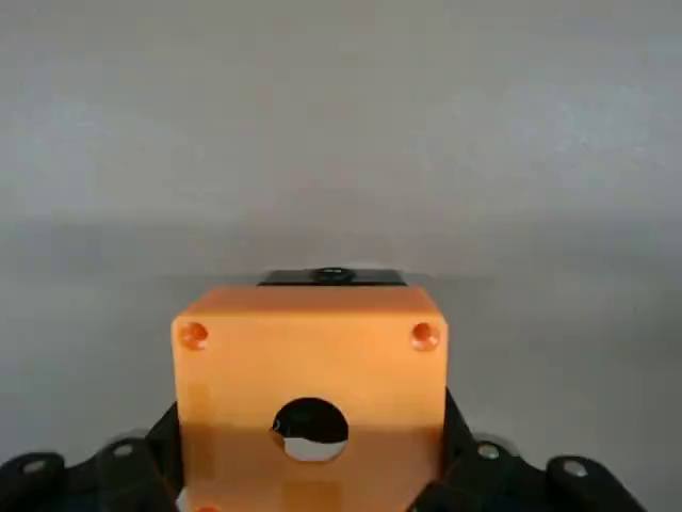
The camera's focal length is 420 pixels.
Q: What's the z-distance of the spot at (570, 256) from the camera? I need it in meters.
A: Maybe 0.216 meters.
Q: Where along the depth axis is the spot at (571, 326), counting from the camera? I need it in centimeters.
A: Looks like 22.2 centimeters.
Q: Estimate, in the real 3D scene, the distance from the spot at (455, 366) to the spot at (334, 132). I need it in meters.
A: Approximately 0.140 meters.
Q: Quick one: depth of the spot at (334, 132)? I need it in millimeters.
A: I'd say 207 millimeters.
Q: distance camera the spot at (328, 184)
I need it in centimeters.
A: 21.1 centimeters, roughly.
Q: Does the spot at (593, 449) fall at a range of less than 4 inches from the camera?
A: nope
